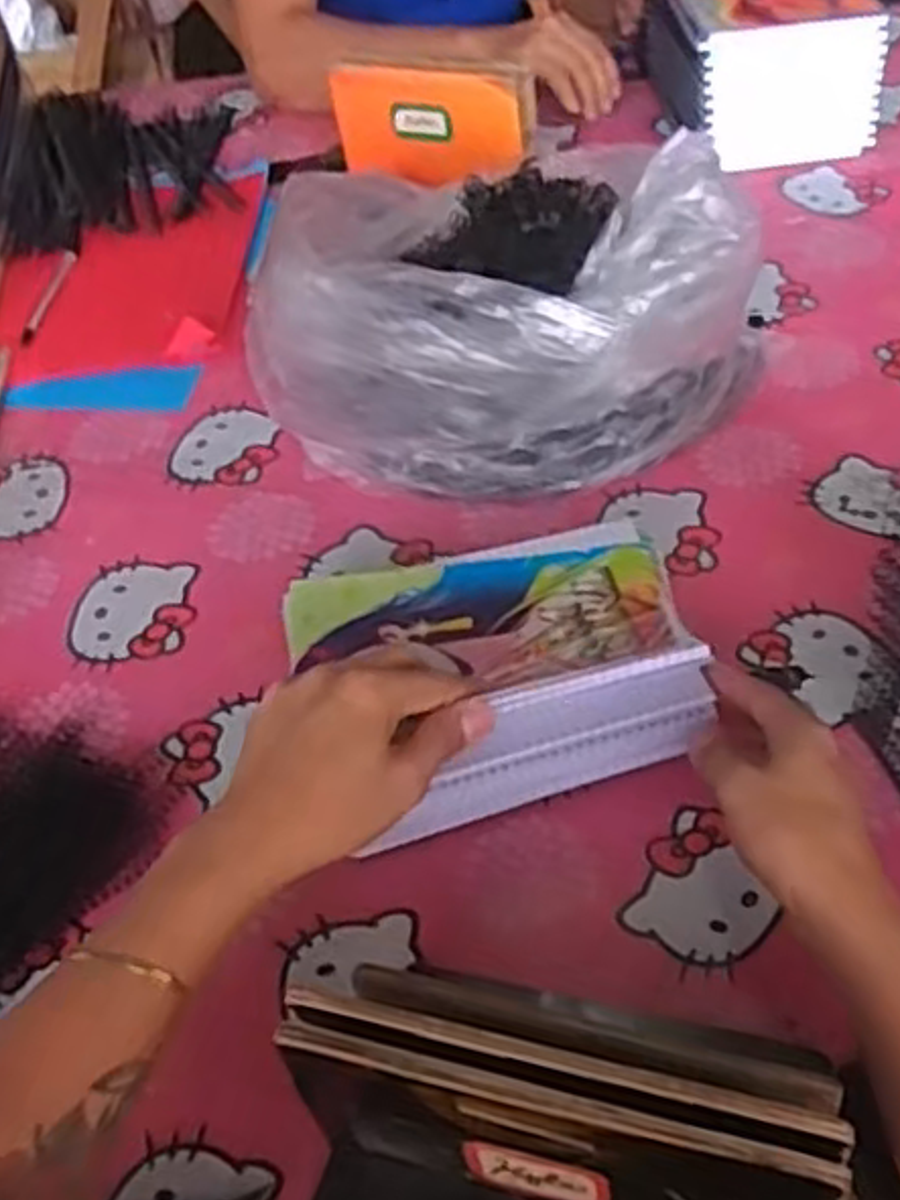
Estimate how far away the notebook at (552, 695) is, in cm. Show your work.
Endpoints: (296, 672), (656, 555)
Real size ~ 20.0 cm
Apparent size = sqrt((656 - 296)**2 + (672 - 555)**2) = 379 px
Focal length ~ 1180 px
Depth = focal length * real size / apparent size = 1180 * 20.0 / 379 = 62.3 cm
